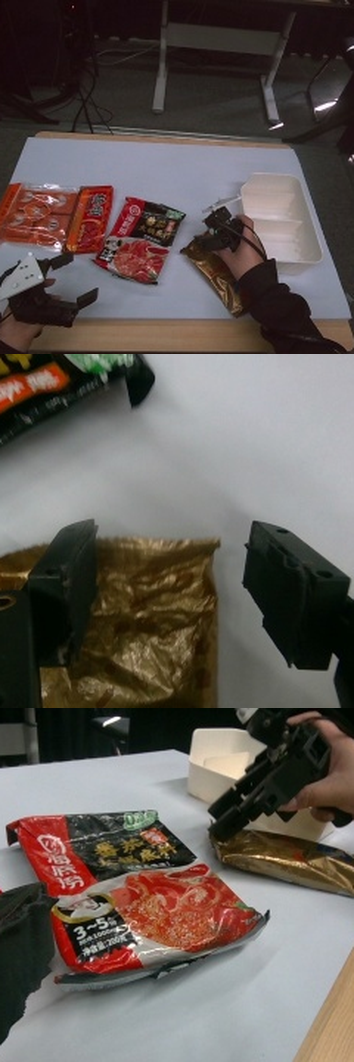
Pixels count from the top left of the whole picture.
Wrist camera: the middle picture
[request] Is it more than 250 millimetres from the camera to the point at (71, 488)?
[reply] No.
[request] Tell me the distance from the camera to the gold packet at pixel (145, 604). Give it in mm. Number only.
[reply] 103
[request] Tell me the distance from the camera to the point at (313, 373). Give it in mm. Number only.
[reply] 157
[request] Which has more distance from the camera: the point at (105, 620) or the point at (254, 464)?
[reply] point at (254, 464)
[request] Which is farther away in this picture, the point at (67, 524) or the point at (301, 369)?
[reply] point at (301, 369)
[request] Say the depth of the point at (320, 474). Give it in mm. Number only.
[reply] 144
